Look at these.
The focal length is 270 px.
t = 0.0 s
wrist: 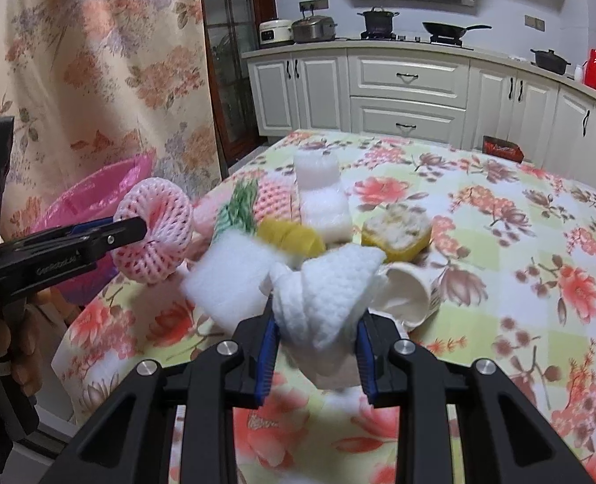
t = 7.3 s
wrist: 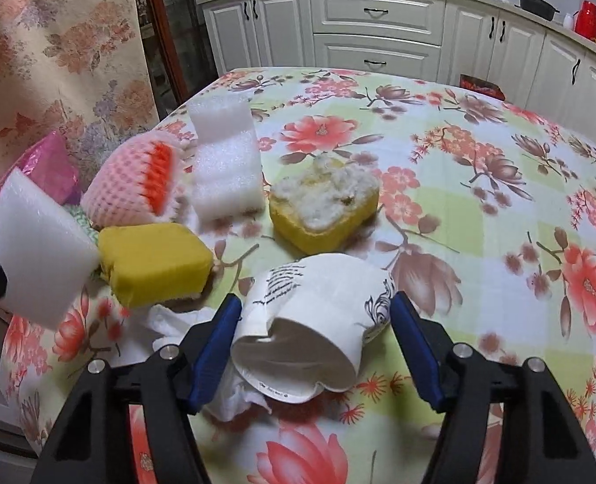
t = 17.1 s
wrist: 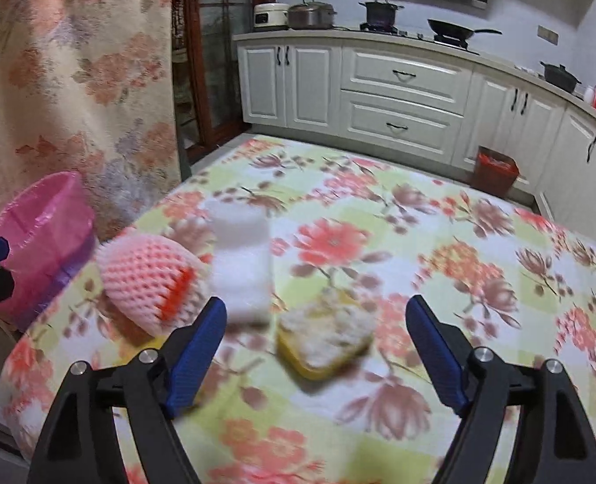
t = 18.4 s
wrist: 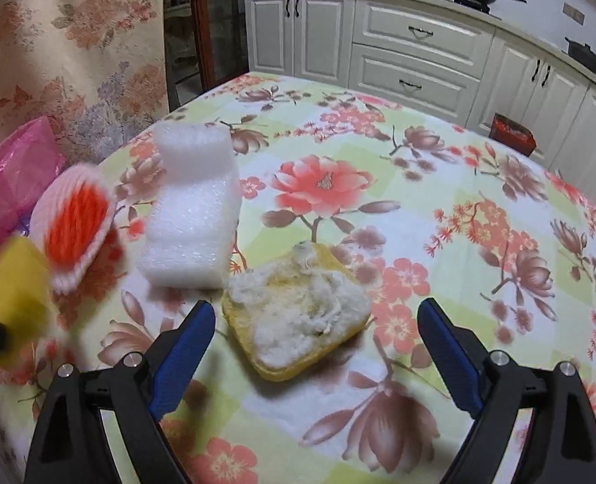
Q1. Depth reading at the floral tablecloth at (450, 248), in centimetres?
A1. About 16.9 cm

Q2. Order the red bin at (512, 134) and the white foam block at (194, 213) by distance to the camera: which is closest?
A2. The white foam block

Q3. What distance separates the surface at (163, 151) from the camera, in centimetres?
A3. About 15.5 cm

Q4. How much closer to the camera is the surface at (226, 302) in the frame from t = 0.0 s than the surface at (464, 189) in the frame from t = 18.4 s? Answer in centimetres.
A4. 4.1 cm

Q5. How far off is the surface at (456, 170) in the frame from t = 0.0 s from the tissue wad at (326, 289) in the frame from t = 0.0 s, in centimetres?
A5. About 38.4 cm

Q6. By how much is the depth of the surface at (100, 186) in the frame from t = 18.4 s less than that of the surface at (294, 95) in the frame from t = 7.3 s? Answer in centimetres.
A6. 17.9 cm

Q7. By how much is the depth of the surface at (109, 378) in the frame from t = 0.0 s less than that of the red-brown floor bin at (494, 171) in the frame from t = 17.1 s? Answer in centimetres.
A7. 87.8 cm

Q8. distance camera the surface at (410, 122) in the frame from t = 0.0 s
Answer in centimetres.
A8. About 144.0 cm

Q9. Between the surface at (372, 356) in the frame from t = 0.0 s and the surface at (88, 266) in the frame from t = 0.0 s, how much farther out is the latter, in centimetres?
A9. About 4.8 cm

